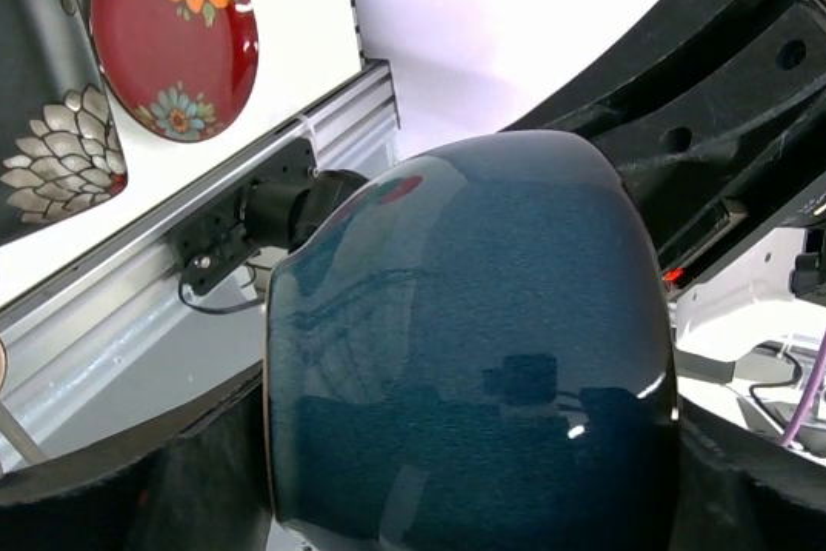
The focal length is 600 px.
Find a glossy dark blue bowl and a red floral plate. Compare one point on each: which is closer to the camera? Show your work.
Glossy dark blue bowl: pixel (474, 434), depth ≈ 9.1 cm
Red floral plate: pixel (174, 23), depth ≈ 46.2 cm
Depths: 9.1 < 46.2
Answer: glossy dark blue bowl
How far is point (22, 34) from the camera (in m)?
0.36
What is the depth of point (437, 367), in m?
0.09
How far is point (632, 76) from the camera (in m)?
0.17
